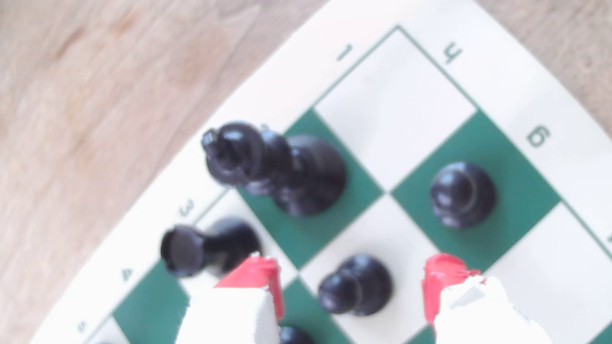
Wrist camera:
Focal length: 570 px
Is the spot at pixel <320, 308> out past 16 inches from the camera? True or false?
false
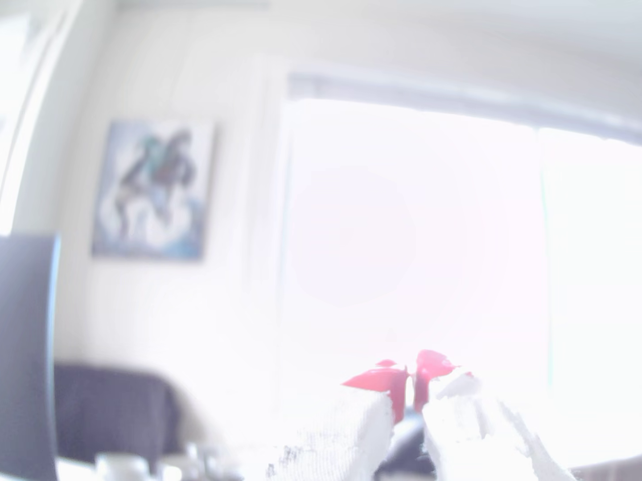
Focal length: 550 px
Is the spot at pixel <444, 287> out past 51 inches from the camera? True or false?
true
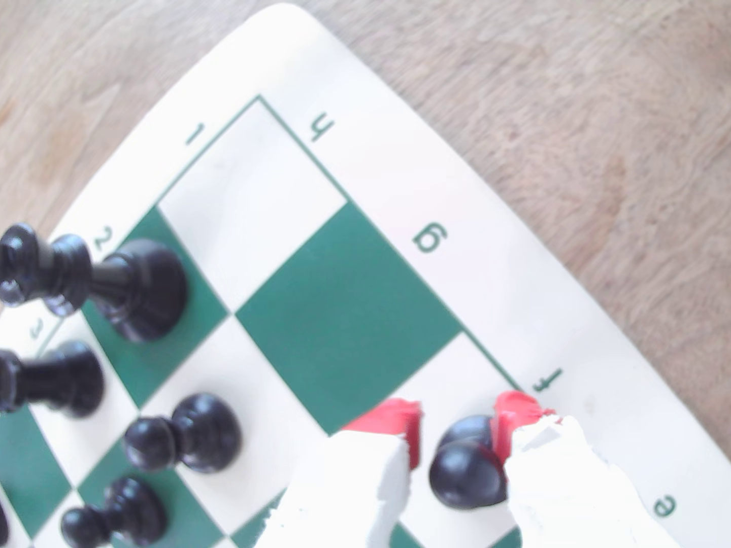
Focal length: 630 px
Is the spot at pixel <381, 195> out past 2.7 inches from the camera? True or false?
true
